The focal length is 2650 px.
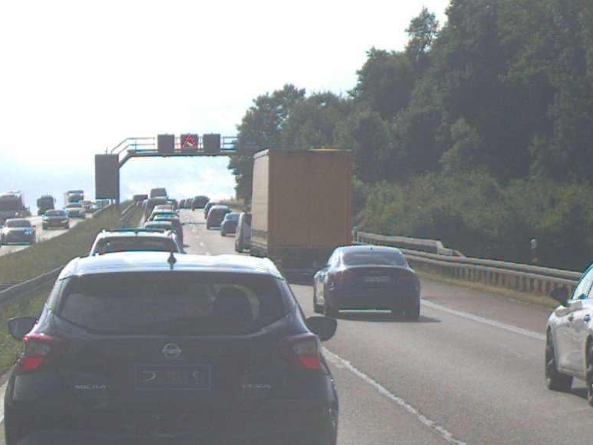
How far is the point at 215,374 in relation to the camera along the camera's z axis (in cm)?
1329

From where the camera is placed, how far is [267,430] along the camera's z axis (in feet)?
43.3

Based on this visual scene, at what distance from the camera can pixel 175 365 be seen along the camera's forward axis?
1297 cm

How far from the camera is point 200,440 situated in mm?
12809

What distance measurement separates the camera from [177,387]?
13254 millimetres

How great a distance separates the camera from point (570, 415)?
77.8 feet

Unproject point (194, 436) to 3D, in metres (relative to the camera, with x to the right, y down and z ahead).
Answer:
(-0.51, 1.05, 13.13)

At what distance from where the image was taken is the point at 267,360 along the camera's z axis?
43.5 ft

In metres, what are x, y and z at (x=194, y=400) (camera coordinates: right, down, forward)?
(-0.50, 0.88, 13.06)

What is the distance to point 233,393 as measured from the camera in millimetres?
13259

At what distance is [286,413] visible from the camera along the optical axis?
13.2m

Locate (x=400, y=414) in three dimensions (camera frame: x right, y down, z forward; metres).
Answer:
(0.92, 1.68, 23.41)
